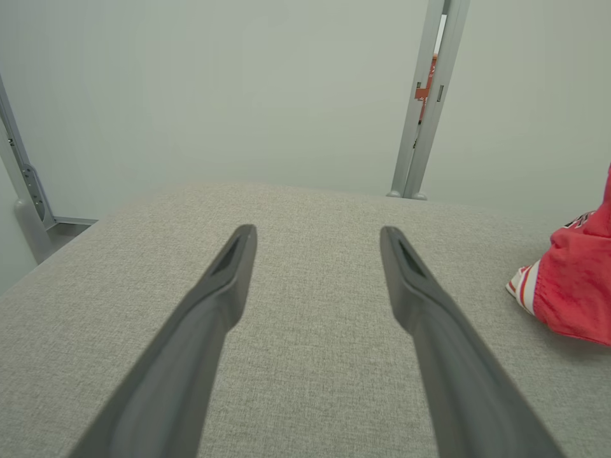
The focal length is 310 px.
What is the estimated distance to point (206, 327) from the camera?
71mm

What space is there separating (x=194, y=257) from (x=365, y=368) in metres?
0.194

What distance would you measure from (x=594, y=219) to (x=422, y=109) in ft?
1.716

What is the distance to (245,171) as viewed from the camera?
0.794 metres

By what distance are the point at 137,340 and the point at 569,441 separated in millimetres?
293

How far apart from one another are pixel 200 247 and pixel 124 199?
0.664m

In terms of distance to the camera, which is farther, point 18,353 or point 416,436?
point 18,353

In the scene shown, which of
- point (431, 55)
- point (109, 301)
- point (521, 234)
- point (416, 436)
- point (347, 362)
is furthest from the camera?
point (431, 55)

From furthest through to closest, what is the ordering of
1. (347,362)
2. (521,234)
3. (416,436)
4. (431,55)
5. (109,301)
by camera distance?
(431,55), (521,234), (109,301), (347,362), (416,436)

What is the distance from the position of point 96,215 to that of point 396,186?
84.4cm

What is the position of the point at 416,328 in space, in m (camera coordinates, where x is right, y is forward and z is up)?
(0.028, 0.078, -0.025)

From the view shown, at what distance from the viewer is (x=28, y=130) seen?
771 mm

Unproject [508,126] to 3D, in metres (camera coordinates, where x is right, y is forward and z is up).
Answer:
(0.464, 0.686, 0.233)

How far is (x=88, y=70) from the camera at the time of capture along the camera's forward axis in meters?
0.687

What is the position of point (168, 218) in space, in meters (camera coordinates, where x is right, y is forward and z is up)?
(-0.167, 0.381, 0.013)

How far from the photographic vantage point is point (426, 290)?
78 mm

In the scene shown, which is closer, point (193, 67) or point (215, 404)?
point (215, 404)

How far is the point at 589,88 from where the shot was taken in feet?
2.055

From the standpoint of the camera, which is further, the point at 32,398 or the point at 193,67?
the point at 193,67

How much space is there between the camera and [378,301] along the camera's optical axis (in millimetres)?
268

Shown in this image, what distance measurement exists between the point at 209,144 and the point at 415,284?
76.7 cm

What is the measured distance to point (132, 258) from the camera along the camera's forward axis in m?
0.315

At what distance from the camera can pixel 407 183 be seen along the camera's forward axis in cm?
78.3
